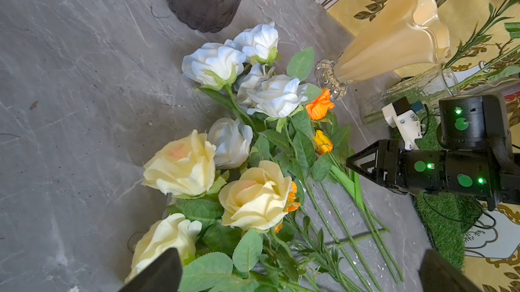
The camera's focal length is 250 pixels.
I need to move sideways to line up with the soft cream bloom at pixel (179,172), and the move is 0.109 meters left.
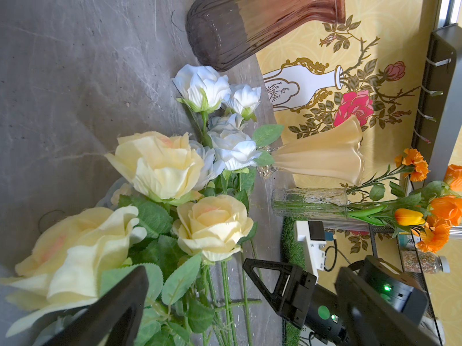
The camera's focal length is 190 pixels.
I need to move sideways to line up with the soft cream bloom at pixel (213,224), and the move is 0.024 meters left.
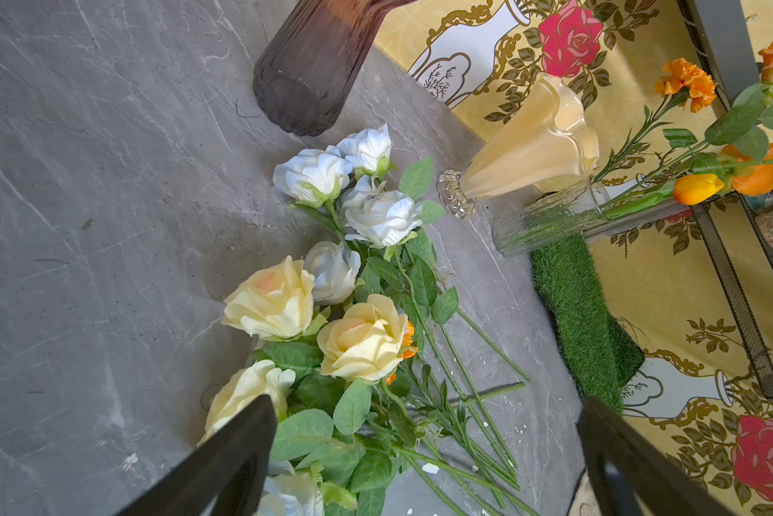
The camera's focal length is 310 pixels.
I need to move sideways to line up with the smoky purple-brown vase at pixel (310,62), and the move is 0.115 meters left.
